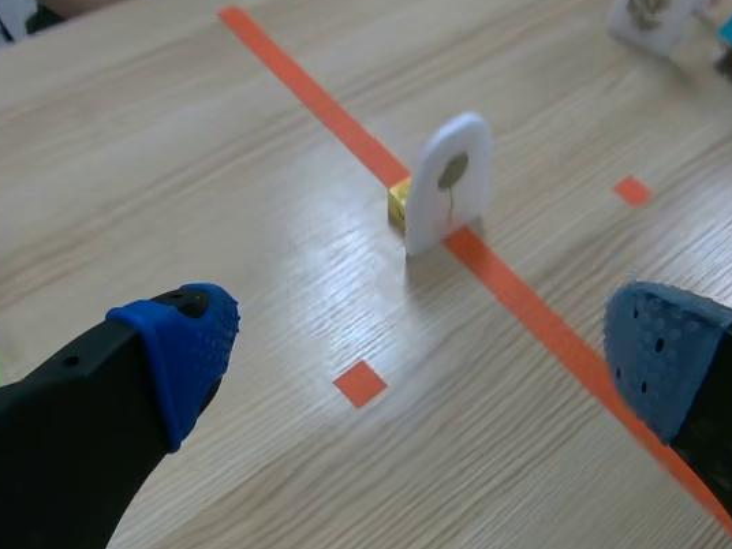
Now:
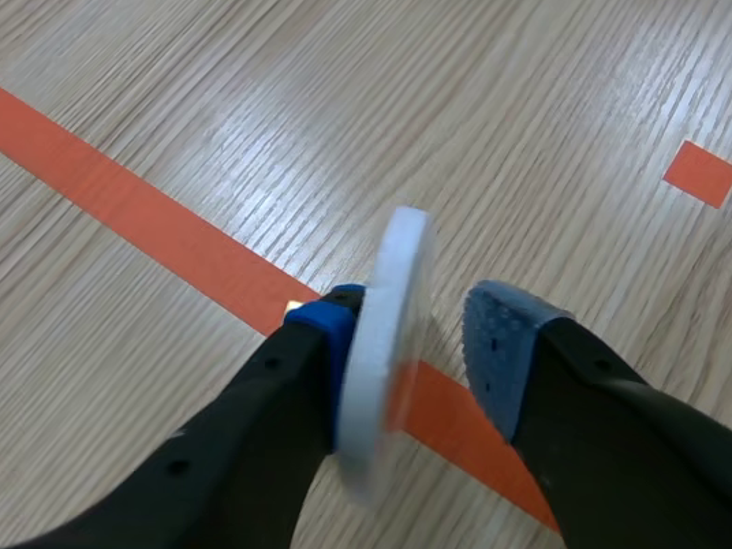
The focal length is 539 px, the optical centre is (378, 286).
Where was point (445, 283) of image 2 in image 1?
[487, 199]
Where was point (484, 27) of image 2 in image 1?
[546, 99]
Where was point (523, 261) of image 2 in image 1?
[528, 201]
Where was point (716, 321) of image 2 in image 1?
[613, 250]
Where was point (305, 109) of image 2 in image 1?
[443, 111]
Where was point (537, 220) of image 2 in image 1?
[541, 187]
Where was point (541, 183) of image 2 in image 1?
[549, 172]
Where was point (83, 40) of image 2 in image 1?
[343, 53]
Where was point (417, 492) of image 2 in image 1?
[445, 271]
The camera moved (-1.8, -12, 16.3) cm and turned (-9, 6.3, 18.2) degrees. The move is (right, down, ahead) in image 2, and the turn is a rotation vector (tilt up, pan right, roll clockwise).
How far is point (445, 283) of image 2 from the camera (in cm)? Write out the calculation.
Same point in image 1: (487, 199)
Lens distortion: small
With the camera's turn undone = (487, 199) rotated by (9, -6.3, -18.2) degrees = (384, 91)
Disparity in y = 91 - 283 = -192 px
Pixels from centre = 91 - 286 = -195 px
Depth = (focal length * move down - pixels from centre * move ahead) / disparity = (539 * (-12) - (-195) * 16.3) / (-192) = (-6468 - (-3178.5)) / (-192) = -3289.5 / (-192) = 17.1 cm
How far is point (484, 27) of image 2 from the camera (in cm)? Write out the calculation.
Same point in image 1: (546, 99)
Lens distortion: small
With the camera's turn undone = (546, 99) rotated by (9, -6.3, -18.2) degrees = (411, -33)
Disparity in x = 411 - 484 = -73 px
Pixels from centre = 411 - 378 = 33 px
Depth = (focal length * move right - pixels from centre * move ahead) / disparity = (539 * (-1.8) - 33 * 16.3) / (-73) = (-970.2 - 537.9) / (-73) = -1508.1 / (-73) = 20.7 cm
